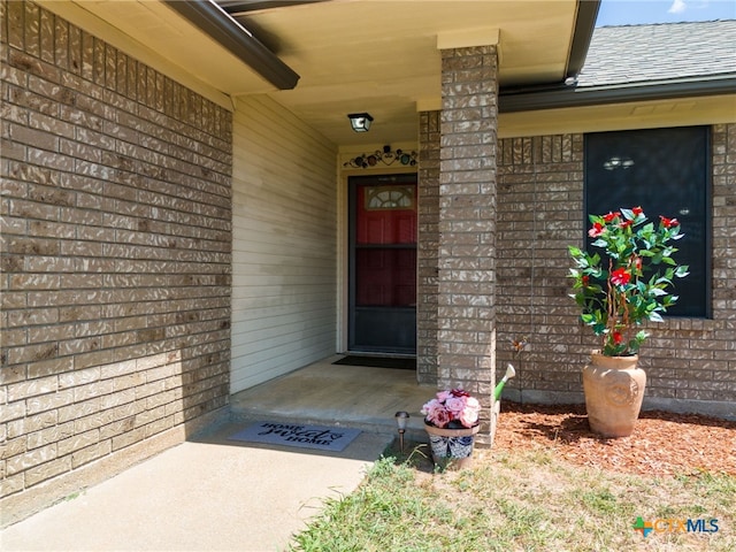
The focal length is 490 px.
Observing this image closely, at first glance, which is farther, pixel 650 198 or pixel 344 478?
pixel 650 198

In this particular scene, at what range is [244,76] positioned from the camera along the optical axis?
11.9 ft

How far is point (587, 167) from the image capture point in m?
4.50

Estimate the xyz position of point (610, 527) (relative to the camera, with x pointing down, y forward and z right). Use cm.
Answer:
(124, 242, 120)

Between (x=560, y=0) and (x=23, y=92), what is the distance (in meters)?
2.94

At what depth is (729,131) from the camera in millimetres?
4168

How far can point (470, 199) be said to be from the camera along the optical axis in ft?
11.0

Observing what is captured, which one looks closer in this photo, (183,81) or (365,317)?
(183,81)

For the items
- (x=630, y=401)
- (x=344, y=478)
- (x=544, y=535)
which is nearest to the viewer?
(x=544, y=535)

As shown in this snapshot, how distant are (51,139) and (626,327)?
3.87 m

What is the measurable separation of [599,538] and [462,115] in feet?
8.55

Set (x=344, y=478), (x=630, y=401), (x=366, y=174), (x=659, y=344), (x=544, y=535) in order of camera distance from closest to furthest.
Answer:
(x=544, y=535) < (x=344, y=478) < (x=630, y=401) < (x=659, y=344) < (x=366, y=174)

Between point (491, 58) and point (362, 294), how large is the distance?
3.90 m

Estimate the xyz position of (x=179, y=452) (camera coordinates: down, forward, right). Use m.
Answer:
(1.20, 3.34, -1.28)

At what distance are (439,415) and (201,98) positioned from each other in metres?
2.92

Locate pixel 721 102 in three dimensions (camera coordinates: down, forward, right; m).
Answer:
(-1.45, 4.11, 2.97)

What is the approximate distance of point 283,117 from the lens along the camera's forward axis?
5.10 metres

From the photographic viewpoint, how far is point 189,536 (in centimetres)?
230

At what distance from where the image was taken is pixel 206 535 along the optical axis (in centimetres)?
231

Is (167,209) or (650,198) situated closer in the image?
(167,209)

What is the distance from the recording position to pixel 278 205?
5.14 m

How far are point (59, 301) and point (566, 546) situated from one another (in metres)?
2.80

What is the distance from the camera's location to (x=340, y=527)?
237cm
